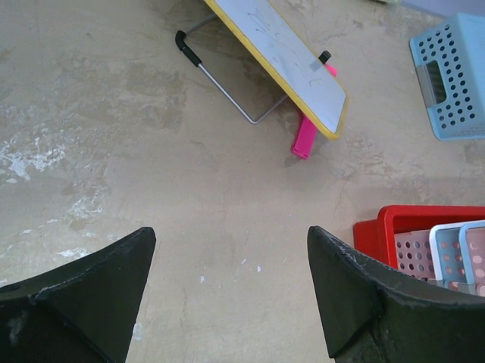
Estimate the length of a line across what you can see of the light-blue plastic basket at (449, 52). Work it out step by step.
Physical size ≈ 20.5 cm
Edge pixels: (447, 20), (447, 139)
Size in pixels = 139 − 20 = 119 px
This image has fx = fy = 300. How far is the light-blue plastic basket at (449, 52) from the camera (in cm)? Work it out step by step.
Depth = focal length × physical size / size in pixels = 300 × 20.5 / 119 = 51.7 cm
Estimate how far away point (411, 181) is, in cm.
49.0
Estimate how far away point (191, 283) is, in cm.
33.3
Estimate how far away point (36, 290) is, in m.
0.07
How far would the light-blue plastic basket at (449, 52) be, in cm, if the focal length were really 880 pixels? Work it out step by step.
Depth = focal length × physical size / size in pixels = 880 × 20.5 / 119 = 151.6 cm
